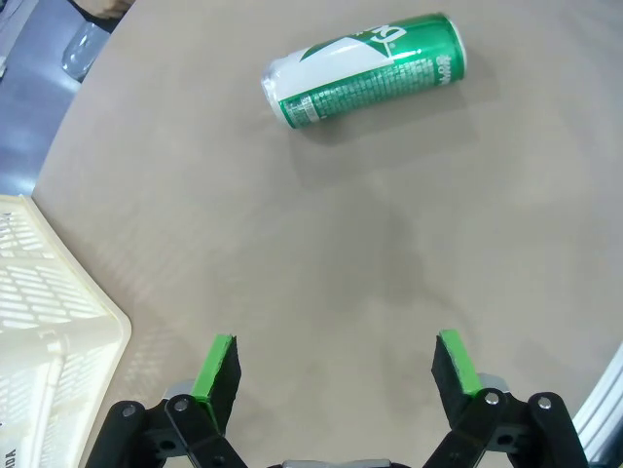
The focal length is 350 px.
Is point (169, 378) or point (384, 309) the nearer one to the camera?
point (384, 309)

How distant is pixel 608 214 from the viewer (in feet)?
0.66

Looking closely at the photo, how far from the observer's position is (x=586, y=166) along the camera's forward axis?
0.678ft

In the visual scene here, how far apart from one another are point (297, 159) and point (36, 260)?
0.27 meters

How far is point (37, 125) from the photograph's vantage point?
1.49 meters

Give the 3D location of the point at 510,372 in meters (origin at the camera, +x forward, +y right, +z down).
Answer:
(0.218, 0.146, 0.097)

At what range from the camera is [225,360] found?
0.12 meters

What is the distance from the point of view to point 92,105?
322mm

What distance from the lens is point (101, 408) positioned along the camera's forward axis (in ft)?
1.01

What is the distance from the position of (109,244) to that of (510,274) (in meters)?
0.35

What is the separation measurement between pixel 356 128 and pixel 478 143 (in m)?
0.09

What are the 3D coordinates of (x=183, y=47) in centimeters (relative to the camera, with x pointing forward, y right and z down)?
(29.4, -12.4, -18.8)

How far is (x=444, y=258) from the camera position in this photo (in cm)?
23.3

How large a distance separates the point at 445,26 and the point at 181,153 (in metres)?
0.23

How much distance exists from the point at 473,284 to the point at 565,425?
167 millimetres

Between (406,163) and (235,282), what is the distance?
0.16 metres

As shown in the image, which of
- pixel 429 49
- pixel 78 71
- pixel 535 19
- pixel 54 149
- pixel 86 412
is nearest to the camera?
pixel 429 49

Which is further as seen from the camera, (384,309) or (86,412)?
(86,412)

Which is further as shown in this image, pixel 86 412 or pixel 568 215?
pixel 86 412

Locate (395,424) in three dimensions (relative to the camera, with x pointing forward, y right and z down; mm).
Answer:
(237, 64, 139)

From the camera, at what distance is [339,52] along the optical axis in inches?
8.02

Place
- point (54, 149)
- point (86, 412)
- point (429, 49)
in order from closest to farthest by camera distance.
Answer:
point (429, 49) < point (86, 412) < point (54, 149)

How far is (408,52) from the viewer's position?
19.6 centimetres
